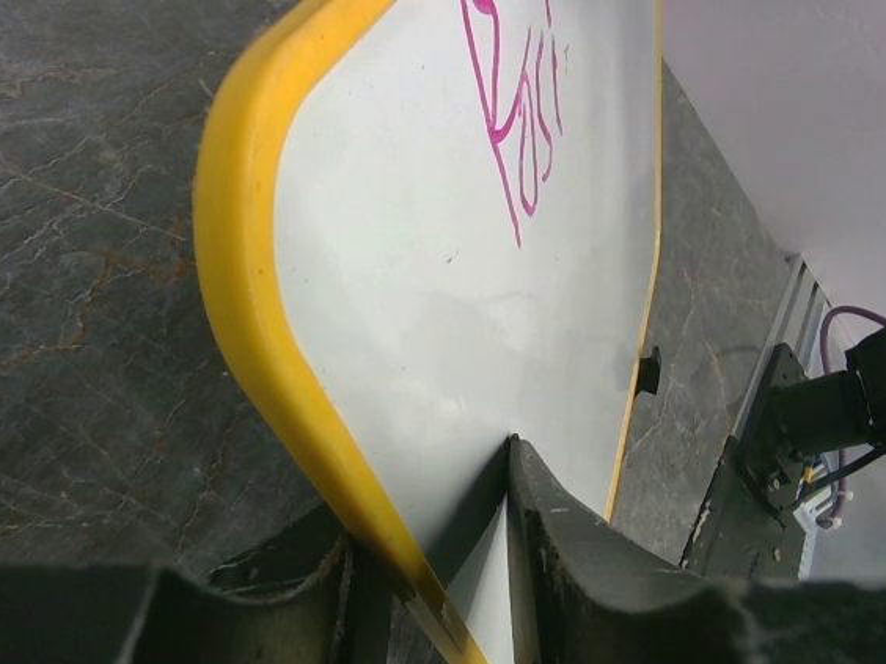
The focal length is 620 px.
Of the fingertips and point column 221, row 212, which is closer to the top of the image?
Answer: Point column 221, row 212 is nearer the top of the image than the fingertips.
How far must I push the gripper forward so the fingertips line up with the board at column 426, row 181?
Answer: 0.3 in more.
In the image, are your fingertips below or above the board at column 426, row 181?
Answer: In the image, the fingertips are below the board at column 426, row 181.
